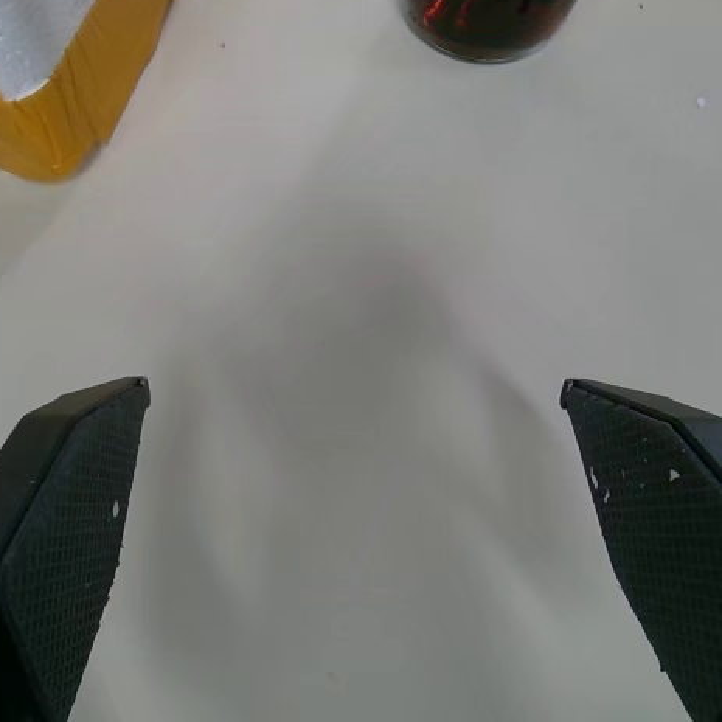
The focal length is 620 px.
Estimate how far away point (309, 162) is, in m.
0.178
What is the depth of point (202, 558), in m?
0.142
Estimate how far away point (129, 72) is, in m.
0.188
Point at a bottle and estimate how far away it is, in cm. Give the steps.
Location: (480, 19)
Edges: (409, 19), (564, 19)
Size in the image = 564 − 409 = 155 px
Physical size ≈ 4.7 cm
Depth = focal length × physical size ÷ size in the image = 620 × 4.7 ÷ 155 = 18.8 cm
